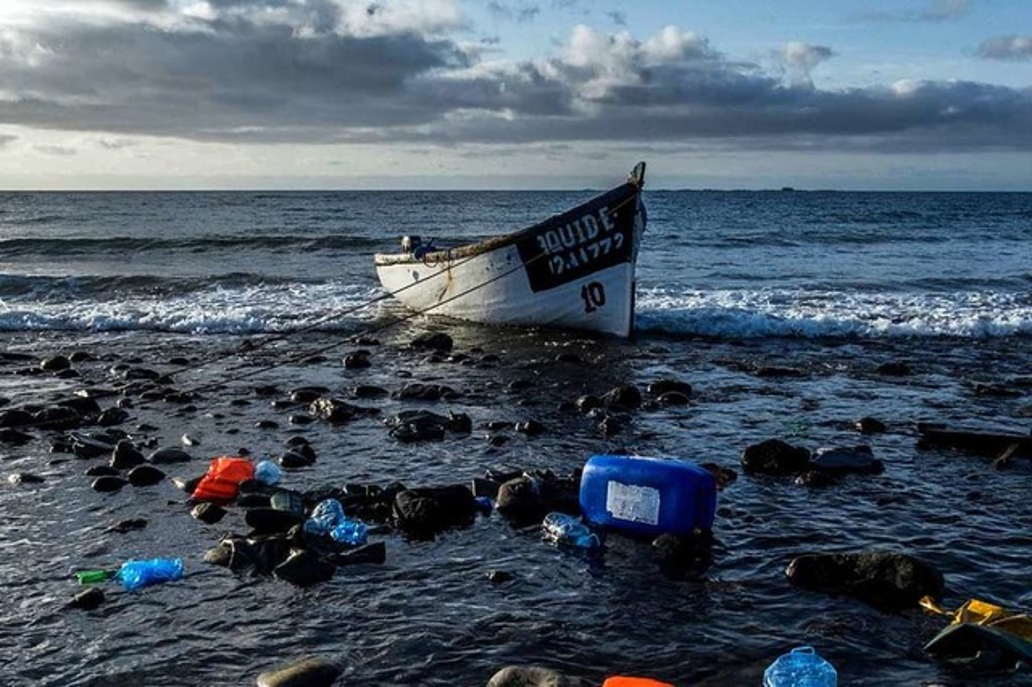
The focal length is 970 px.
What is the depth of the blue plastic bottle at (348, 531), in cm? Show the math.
Edges: (329, 531), (368, 531)
Physical size ≈ 31.7 cm
Size in pixels = 368 - 329 = 39 px
Depth = focal length · physical size / size in pixels = 970 · 31.7 / 39 = 788.4 cm
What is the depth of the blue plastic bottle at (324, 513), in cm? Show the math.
Edges: (339, 501), (311, 531)
Physical size ≈ 34.4 cm
Size in pixels = √((339 - 311)² + (531 - 501)²) = 41 px
Depth = focal length · physical size / size in pixels = 970 · 34.4 / 41 = 813.9 cm
